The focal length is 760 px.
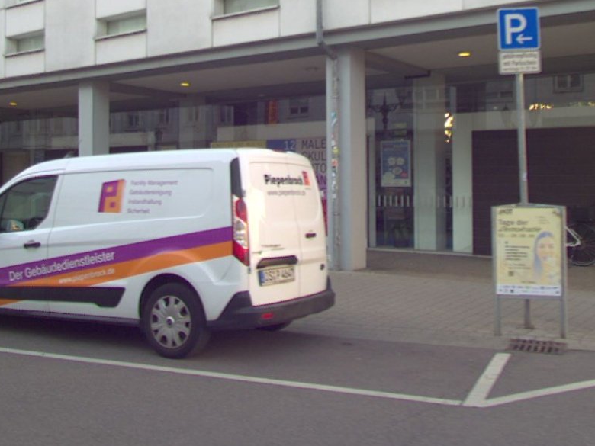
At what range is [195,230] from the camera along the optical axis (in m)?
6.44

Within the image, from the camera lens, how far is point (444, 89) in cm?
1463

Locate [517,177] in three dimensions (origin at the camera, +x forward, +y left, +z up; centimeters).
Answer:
(1320, -378, 78)

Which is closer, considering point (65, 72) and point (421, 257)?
point (421, 257)

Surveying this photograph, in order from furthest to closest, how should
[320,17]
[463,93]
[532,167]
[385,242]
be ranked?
[463,93], [385,242], [532,167], [320,17]

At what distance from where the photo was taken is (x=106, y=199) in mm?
6984

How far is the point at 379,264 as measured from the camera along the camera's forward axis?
1314 cm

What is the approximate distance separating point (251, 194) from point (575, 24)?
6207 mm

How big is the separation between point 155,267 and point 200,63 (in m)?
7.67

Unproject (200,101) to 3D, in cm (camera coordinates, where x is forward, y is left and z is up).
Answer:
(1822, 237, 287)

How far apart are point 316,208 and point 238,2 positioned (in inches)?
273

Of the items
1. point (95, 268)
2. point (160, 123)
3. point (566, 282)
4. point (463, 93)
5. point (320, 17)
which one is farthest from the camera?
point (160, 123)

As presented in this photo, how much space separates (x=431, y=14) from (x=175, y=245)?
5.87 meters

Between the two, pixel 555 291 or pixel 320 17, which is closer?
pixel 555 291

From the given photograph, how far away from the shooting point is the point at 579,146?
12563mm

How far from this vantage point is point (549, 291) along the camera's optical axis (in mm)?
7464

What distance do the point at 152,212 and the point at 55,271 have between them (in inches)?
48.0

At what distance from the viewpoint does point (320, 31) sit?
37.9ft

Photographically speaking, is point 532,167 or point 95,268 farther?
point 532,167

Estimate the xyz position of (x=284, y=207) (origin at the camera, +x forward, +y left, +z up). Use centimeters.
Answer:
(679, 11, 14)

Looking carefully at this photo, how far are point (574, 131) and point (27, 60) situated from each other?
1120 cm

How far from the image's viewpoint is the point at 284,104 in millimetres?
19814

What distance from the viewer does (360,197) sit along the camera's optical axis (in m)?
12.1
